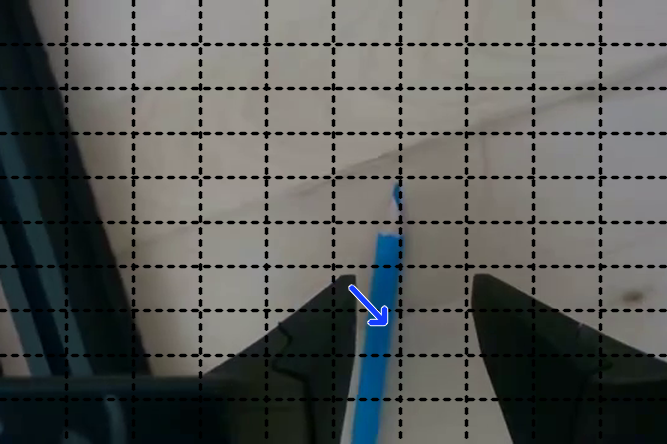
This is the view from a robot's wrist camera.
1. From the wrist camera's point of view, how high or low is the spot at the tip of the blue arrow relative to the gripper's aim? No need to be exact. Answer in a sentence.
To bring the jaws onto the spot at the tip of the blue arrow vertically in the wrist view, the gripper should travel 15mm down.
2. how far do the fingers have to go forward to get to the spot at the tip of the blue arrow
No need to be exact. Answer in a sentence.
Projected onto the approach axis, the distance from the fingertips to the spot at the tip of the blue arrow comes to 9mm.
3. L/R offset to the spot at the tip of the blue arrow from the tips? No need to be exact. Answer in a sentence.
For the fingers to line up with the spot at the tip of the blue arrow, the hand should shift 9mm to the left.
